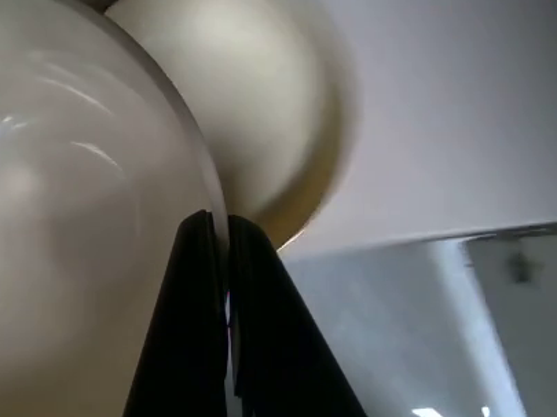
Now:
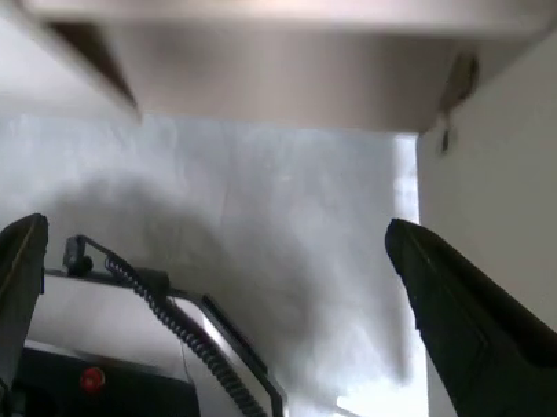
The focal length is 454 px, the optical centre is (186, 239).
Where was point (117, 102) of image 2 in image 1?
hidden
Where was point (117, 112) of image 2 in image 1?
hidden
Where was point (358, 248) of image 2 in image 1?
[425, 369]
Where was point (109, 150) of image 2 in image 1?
hidden
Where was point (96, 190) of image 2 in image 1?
hidden
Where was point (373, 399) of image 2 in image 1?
out of view
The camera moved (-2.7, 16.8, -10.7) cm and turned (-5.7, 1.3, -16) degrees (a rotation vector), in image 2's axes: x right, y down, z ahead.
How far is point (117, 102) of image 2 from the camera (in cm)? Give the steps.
Match in image 1: hidden, so can't triangulate
Depth ≈ 58.9 cm
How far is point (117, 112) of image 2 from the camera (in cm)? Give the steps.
Match in image 1: hidden, so can't triangulate
Depth ≈ 62.6 cm
